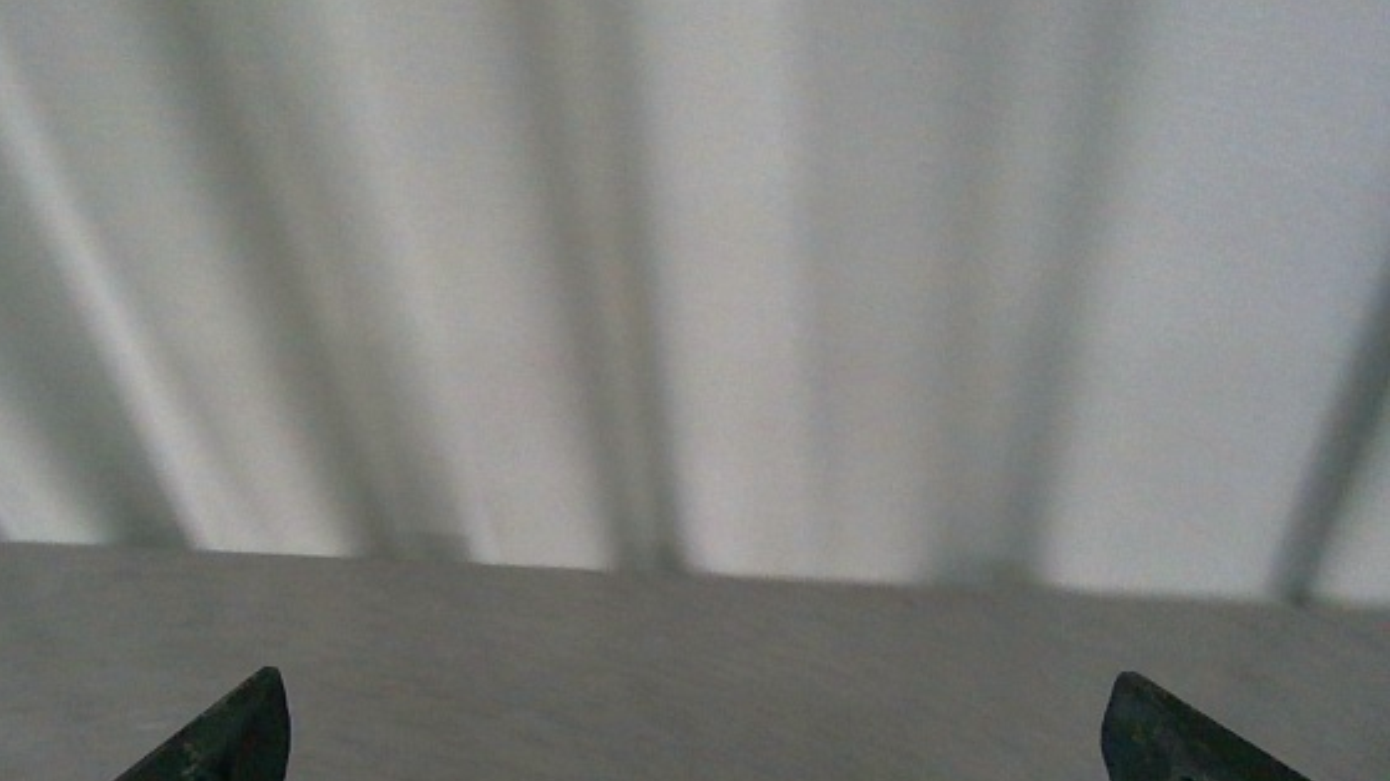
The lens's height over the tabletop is 0.38 metres.
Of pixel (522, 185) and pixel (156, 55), pixel (522, 185) is lower.
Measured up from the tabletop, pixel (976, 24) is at 0.28 metres.
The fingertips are 0.31 metres off the tabletop.
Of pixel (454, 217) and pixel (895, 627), pixel (454, 217) is higher.
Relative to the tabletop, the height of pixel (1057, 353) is 0.12 metres.
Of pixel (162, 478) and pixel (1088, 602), pixel (1088, 602) is lower.
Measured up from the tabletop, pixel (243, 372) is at 0.14 metres.
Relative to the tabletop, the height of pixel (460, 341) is 0.15 metres.
